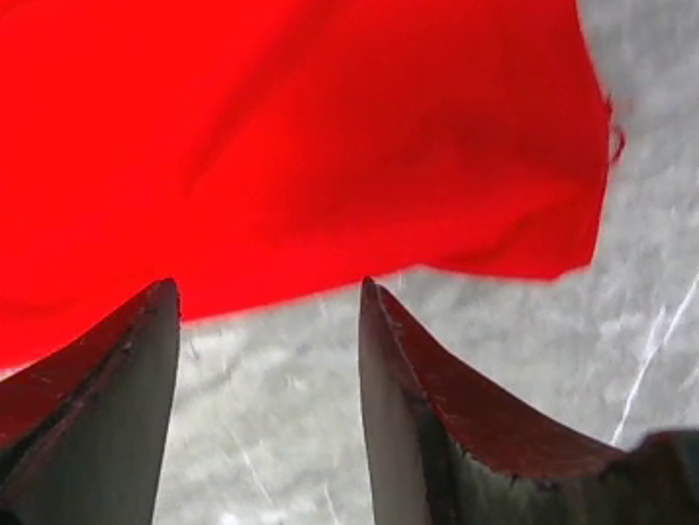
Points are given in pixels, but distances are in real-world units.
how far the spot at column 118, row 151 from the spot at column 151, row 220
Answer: 0.021 metres
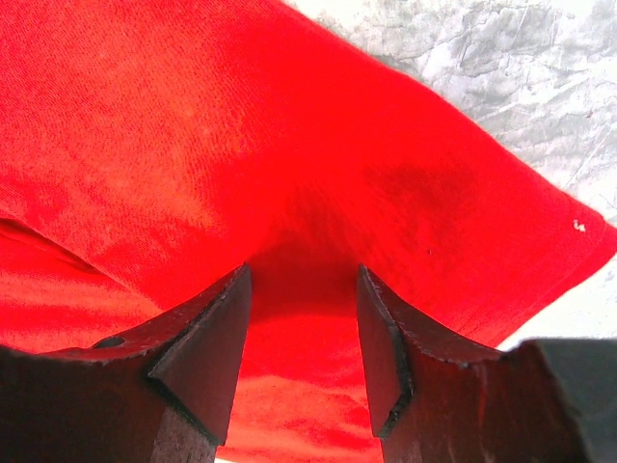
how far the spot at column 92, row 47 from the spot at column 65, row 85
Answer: 0.015 metres
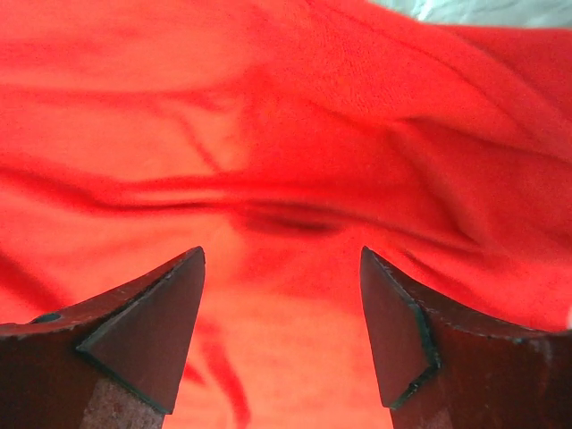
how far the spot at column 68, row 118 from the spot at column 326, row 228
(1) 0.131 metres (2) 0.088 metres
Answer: (1) 0.131 metres
